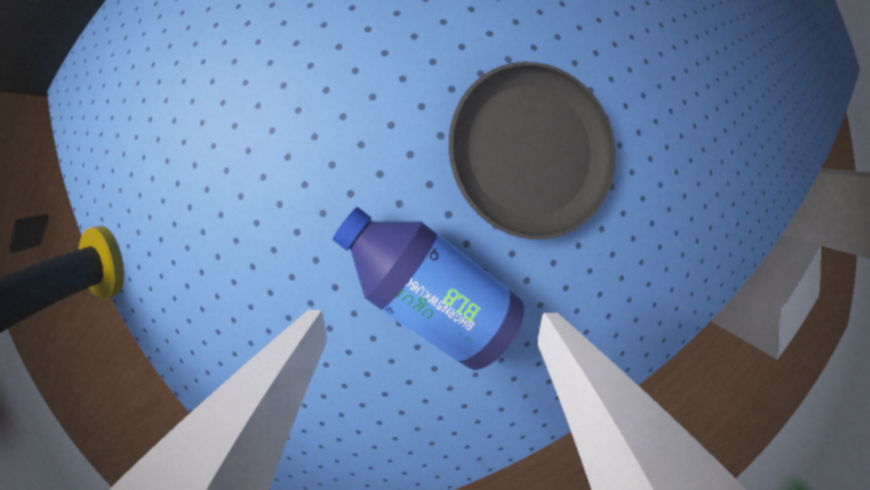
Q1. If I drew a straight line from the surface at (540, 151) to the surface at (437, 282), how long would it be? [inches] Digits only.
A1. 5.6

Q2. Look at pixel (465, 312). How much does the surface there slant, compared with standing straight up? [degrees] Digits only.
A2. 76

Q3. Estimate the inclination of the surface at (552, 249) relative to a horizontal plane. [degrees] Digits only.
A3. 0

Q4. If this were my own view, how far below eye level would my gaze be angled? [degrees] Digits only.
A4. 79

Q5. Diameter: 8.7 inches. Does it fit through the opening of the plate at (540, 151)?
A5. no

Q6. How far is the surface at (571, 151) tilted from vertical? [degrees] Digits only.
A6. 90

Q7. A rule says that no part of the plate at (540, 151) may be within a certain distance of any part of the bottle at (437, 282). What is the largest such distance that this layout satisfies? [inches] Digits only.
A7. 1.2

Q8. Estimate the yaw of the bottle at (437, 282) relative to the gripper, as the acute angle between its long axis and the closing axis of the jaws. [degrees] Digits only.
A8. 38

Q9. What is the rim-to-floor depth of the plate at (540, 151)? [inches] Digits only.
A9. 0.6

